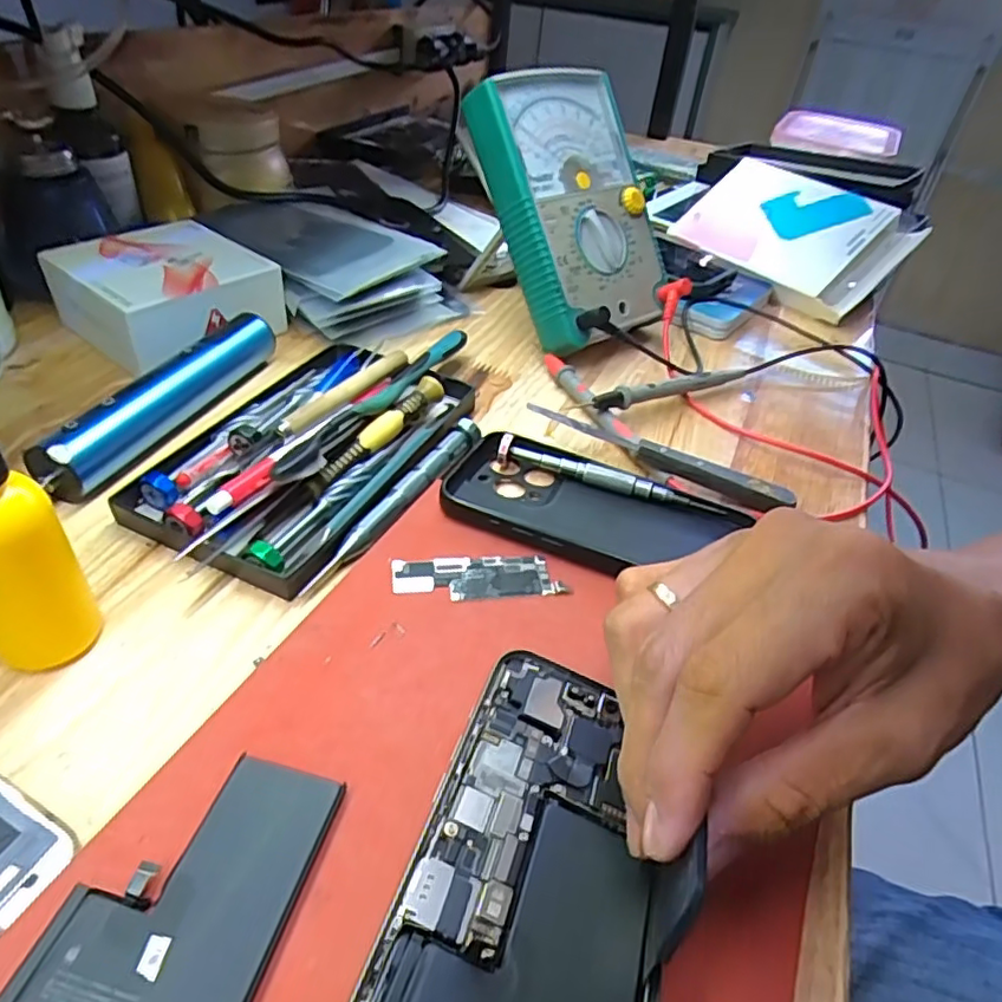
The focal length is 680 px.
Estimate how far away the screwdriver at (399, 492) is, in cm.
32.7
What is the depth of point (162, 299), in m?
0.398
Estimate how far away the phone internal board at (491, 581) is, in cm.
29.0
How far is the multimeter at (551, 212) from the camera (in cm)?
43.7
